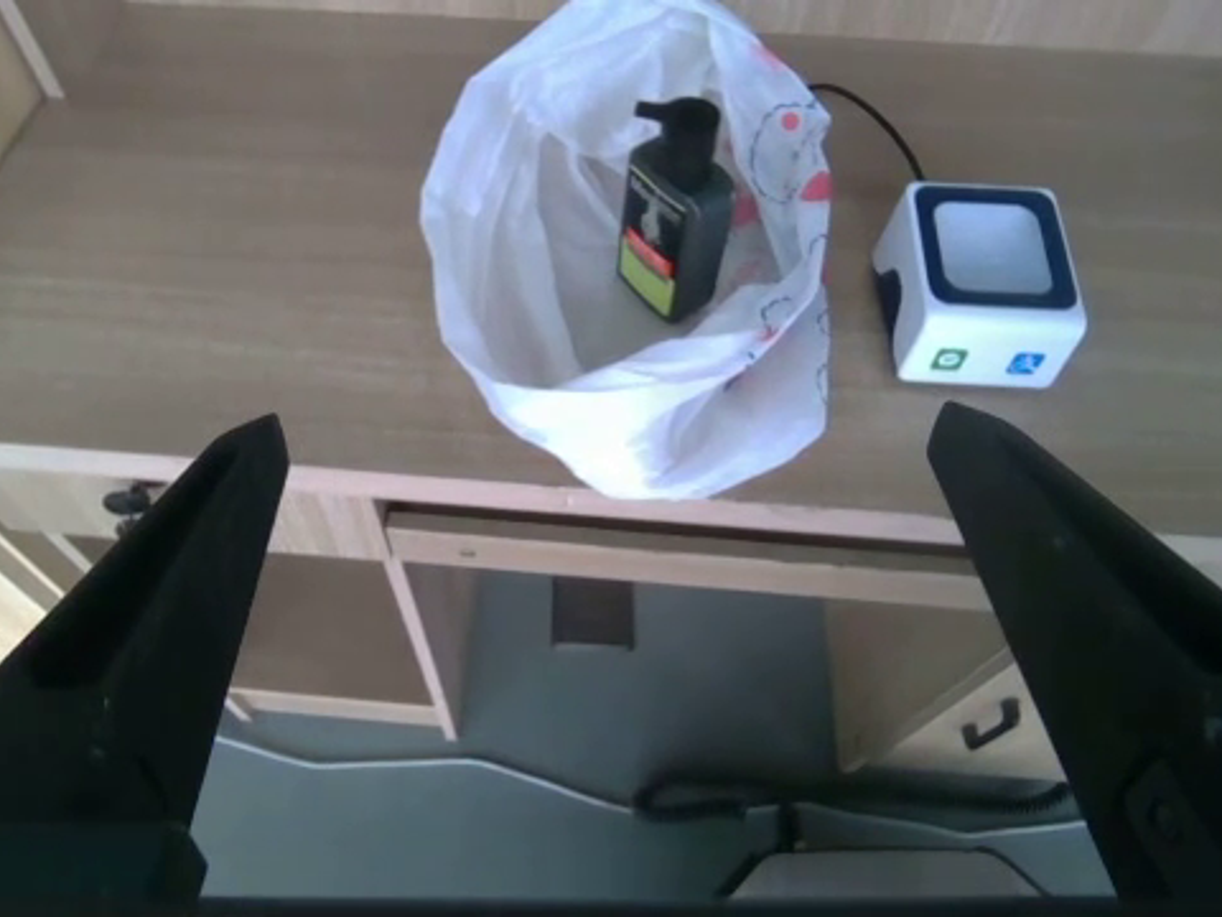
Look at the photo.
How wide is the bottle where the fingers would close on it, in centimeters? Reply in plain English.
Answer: Maybe 6.3 cm.
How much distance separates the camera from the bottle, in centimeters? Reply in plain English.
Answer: It's about 43.7 cm away.
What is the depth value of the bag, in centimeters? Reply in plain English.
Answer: The bag sits about 41.1 cm away.
